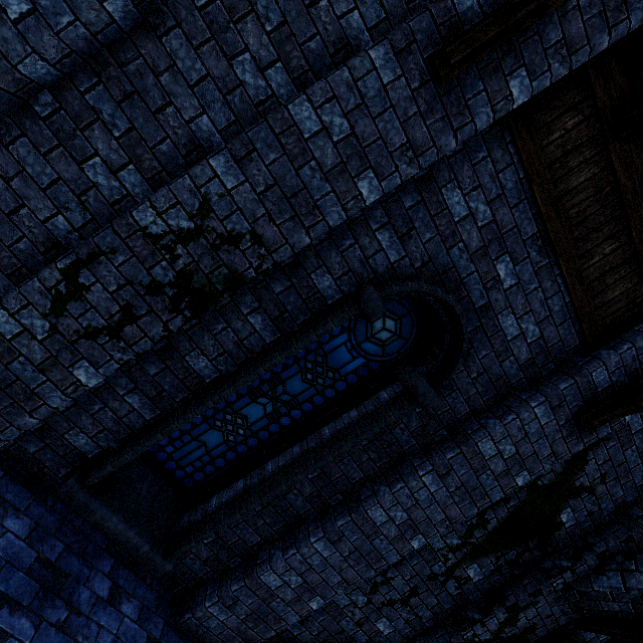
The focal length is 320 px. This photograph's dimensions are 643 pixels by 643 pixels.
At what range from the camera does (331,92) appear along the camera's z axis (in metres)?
2.51

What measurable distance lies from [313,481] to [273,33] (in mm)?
4440

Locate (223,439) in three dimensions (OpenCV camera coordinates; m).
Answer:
(-1.23, 1.48, 4.04)

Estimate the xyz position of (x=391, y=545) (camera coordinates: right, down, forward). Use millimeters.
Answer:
(851, 2723, 3916)

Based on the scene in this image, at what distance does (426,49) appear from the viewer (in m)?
2.52

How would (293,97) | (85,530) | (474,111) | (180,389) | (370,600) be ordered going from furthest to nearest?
1. (370,600)
2. (85,530)
3. (180,389)
4. (474,111)
5. (293,97)

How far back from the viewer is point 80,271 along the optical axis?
8.63 ft

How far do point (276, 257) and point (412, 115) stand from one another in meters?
1.61

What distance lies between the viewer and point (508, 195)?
3.21m

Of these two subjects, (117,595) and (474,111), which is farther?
(117,595)

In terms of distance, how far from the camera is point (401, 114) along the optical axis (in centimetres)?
262

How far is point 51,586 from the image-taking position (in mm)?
2998

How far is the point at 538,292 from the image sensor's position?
3553 millimetres

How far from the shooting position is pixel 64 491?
3.12 m

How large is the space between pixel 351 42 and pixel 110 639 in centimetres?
595

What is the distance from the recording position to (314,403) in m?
4.07

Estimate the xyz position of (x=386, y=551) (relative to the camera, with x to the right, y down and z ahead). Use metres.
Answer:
(0.79, 2.81, 3.93)

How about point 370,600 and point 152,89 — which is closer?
point 152,89

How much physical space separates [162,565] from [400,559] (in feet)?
9.89

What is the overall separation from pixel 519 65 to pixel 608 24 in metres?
0.80

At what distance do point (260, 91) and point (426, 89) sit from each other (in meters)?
1.36

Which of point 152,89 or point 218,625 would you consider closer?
point 152,89

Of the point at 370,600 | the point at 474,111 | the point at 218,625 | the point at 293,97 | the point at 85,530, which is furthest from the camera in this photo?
the point at 370,600
